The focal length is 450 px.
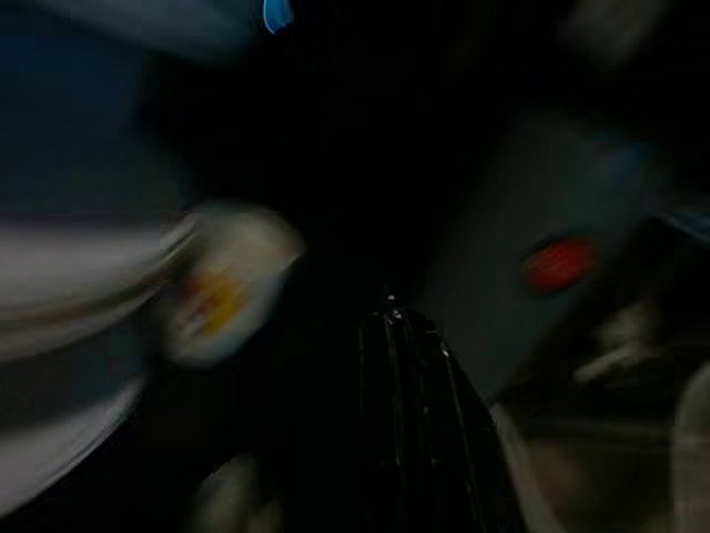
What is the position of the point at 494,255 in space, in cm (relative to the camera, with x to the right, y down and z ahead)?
(9.3, -0.4, 30.4)

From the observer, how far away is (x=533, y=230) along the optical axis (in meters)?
0.29

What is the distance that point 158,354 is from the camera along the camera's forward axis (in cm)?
27.7

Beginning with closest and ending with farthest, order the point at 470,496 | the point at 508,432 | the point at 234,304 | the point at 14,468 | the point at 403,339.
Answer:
1. the point at 470,496
2. the point at 403,339
3. the point at 14,468
4. the point at 234,304
5. the point at 508,432

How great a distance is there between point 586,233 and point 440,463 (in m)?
0.26

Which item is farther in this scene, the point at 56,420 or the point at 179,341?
the point at 179,341

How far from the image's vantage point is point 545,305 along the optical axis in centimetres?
30.4

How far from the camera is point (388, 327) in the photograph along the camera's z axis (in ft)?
0.32

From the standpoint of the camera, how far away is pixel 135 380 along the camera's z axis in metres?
0.23

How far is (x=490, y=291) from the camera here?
0.31 meters

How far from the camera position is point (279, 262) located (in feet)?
0.95

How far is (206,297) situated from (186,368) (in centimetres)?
5.0

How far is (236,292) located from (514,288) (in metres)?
0.18

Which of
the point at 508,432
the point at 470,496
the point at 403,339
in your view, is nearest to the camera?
the point at 470,496

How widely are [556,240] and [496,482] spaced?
25.0 centimetres

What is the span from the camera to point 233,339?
288mm

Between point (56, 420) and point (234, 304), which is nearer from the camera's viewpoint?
point (56, 420)

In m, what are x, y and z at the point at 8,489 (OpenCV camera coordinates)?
(-0.134, 0.088, 0.171)

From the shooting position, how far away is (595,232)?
0.923 ft

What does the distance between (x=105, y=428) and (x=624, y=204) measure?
0.31 m

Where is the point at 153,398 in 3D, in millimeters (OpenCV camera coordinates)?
(-115, 78, 252)

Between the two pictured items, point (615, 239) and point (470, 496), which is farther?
point (615, 239)

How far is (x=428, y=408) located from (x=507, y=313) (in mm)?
252
